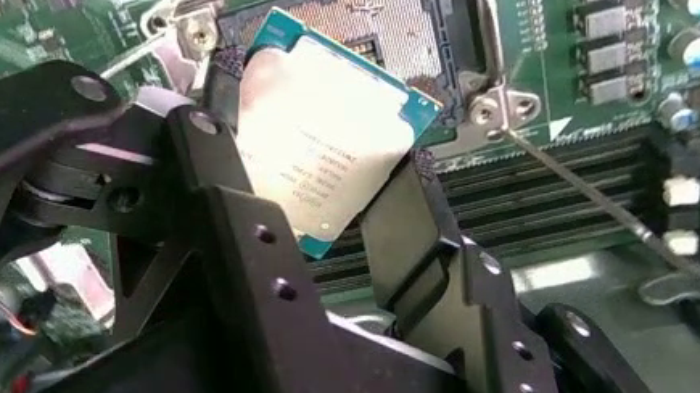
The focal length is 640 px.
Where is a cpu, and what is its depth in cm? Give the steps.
Position in the image: (319, 129)
Opposite edges: (251, 47), (380, 186)
Size in the image = √((380 − 251)² + (186 − 47)²) = 190 px
Actual size ≈ 4.6 cm
Distance from the camera = focal length × actual size ÷ size in the image = 640 × 4.6 ÷ 190 = 15.5 cm
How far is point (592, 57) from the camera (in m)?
0.17
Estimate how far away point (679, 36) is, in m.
0.17
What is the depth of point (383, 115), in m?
0.14
